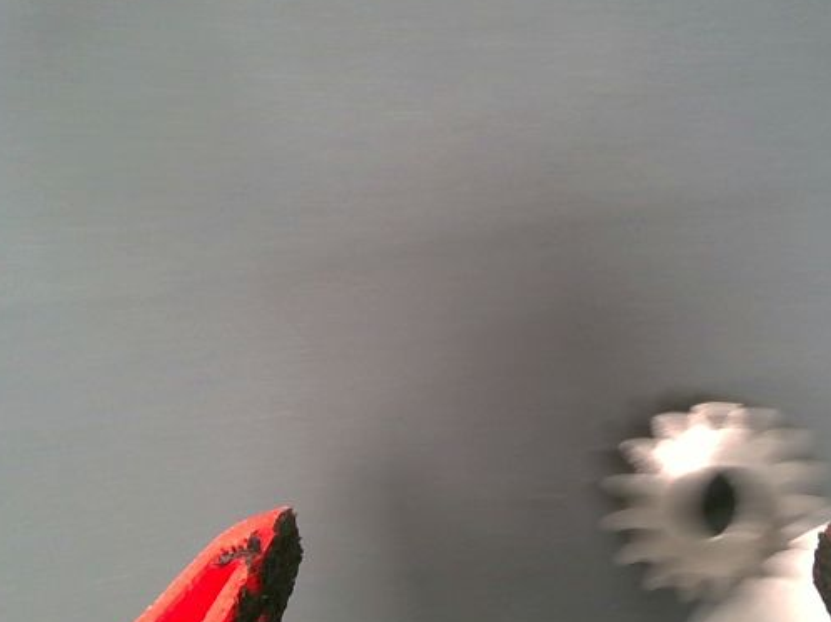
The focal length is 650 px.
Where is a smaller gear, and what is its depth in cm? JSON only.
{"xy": [718, 497], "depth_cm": 16.4}
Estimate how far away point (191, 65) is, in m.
0.155
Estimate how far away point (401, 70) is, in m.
0.155
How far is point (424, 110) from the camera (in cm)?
15.6
